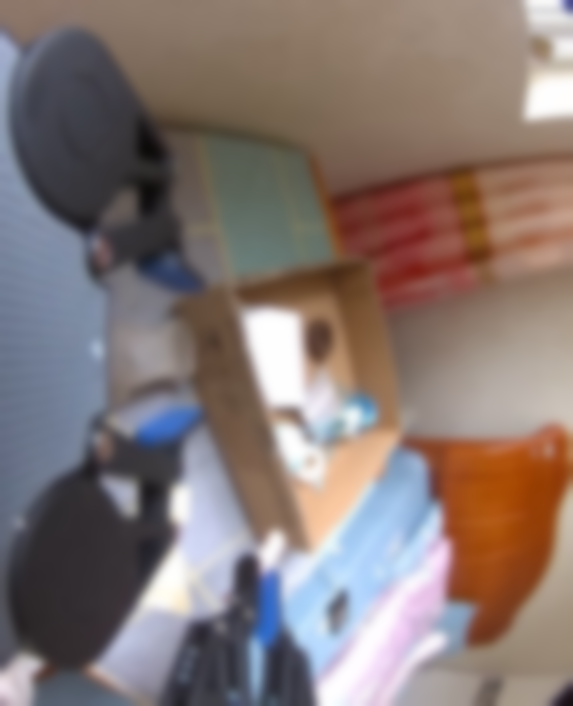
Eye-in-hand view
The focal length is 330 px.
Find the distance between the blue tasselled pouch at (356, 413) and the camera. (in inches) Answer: 15.3 inches.
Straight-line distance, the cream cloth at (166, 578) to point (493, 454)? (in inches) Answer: 45.4 inches.
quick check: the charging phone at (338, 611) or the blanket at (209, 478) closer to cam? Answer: The blanket.
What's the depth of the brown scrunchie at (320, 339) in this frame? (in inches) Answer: 14.4 inches.
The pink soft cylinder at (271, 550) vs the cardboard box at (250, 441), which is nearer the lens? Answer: The pink soft cylinder.
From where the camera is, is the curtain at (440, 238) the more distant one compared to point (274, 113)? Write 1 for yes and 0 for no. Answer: 1
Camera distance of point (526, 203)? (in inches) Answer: 21.2 inches.
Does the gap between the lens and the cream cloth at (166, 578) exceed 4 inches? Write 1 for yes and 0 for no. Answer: 1
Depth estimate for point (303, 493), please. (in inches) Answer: 13.6 inches.
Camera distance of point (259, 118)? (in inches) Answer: 11.9 inches.
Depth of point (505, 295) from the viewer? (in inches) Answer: 37.0 inches.
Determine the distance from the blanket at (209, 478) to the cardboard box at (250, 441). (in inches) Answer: 2.6 inches.
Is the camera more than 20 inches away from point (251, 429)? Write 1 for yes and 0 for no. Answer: 0
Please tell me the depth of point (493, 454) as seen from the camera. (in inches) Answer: 37.5 inches.
